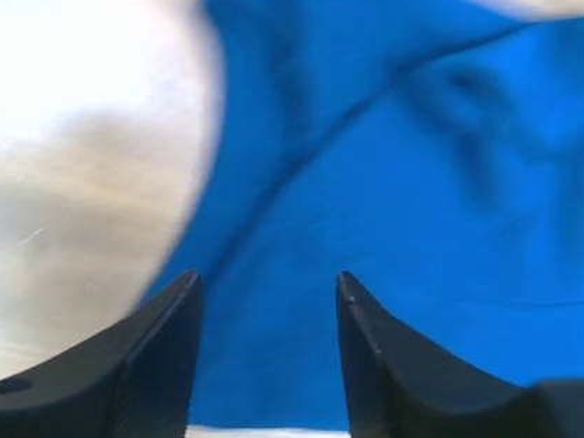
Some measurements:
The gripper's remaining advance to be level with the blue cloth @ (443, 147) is 104 millimeters.
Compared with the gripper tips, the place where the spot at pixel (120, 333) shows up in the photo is lower.
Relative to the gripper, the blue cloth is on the right.
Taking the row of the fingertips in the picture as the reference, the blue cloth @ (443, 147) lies above it.
